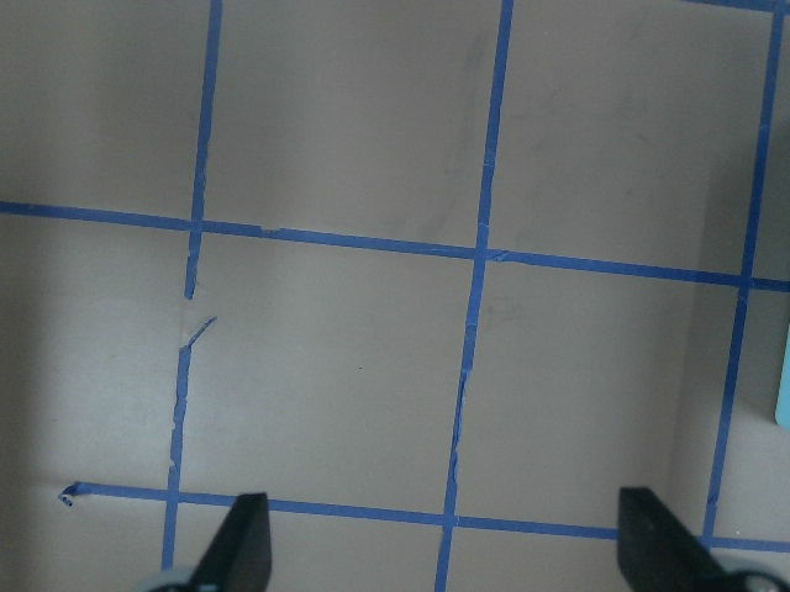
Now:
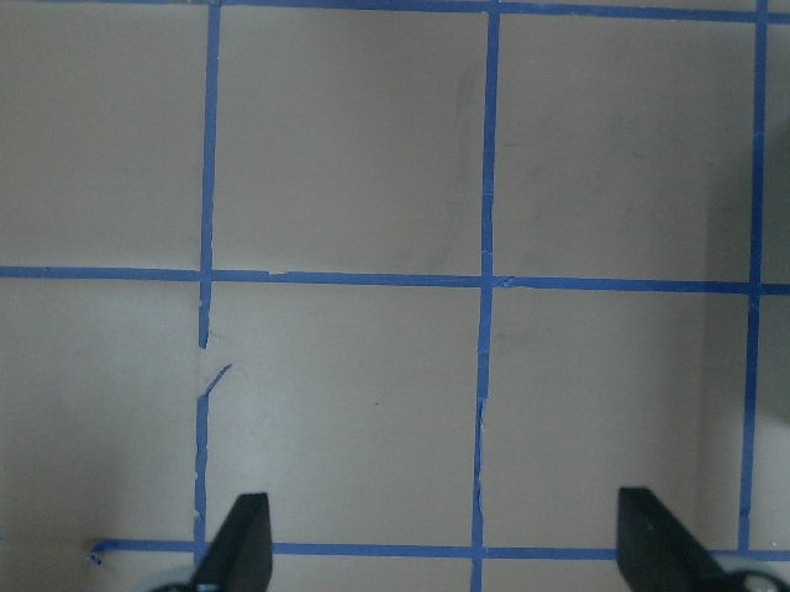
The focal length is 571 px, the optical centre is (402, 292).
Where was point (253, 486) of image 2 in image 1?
[231, 440]
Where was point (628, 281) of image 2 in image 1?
[621, 265]
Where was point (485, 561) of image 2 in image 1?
[455, 529]
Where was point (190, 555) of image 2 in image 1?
[162, 504]
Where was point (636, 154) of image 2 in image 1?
[641, 137]
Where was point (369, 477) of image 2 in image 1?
[347, 440]
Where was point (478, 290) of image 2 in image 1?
[471, 262]
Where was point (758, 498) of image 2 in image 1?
[727, 488]
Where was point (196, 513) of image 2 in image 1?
[172, 463]
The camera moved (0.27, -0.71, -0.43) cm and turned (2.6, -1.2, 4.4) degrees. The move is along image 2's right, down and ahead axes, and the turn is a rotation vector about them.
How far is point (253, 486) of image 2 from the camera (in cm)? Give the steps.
Match in image 1: (231, 440)
Lens distortion: small
With the camera's turn undone = (231, 440) rotated by (-2.6, 1.2, -4.4) degrees = (255, 479)
Disparity in y = 479 - 486 = -7 px, too small to triangulate
Depth: about 50.4 cm
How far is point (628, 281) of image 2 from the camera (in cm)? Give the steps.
Match in image 1: (621, 265)
Lens distortion: small
With the camera's turn undone = (621, 265) rotated by (-2.6, 1.2, -4.4) degrees = (633, 274)
Disparity in y = 274 - 281 = -7 px, too small to triangulate
Depth: about 50.5 cm
